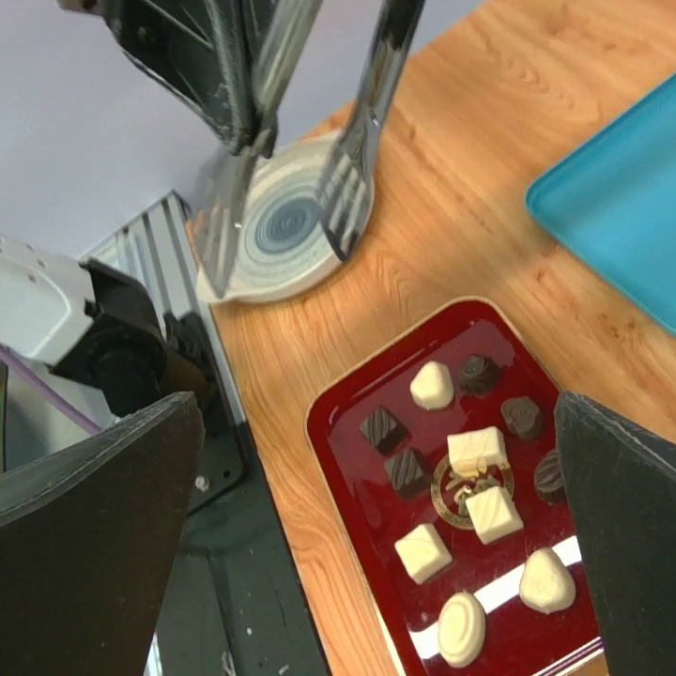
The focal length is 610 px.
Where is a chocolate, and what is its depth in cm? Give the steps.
Location: (494, 514)
Endpoints: (483, 491), (503, 537)
Apparent size = sqrt((503 - 483)^2 + (537 - 491)^2) = 50 px
True size ≈ 2.8 cm
Distance from the camera = focal length * true size / apparent size = 610 * 2.8 / 50 = 34.2 cm
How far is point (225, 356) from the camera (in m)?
0.553
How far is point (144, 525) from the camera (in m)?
0.113
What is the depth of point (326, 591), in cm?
40.2
